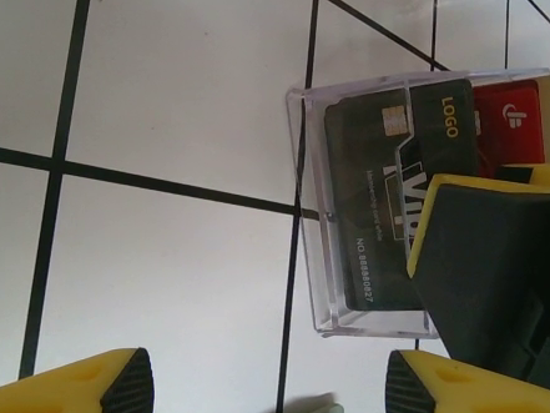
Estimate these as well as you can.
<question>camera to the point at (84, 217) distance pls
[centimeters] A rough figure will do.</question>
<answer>Close to 15 centimeters.</answer>
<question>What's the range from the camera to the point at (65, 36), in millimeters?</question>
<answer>143 millimeters.</answer>
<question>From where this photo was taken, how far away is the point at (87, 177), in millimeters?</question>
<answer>It's roughly 147 millimeters from the lens.</answer>
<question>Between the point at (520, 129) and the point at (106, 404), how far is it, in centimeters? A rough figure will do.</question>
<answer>Roughly 20 centimeters.</answer>
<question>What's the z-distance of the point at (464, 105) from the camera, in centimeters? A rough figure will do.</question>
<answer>19 centimeters.</answer>
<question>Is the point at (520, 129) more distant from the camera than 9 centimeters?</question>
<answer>Yes.</answer>
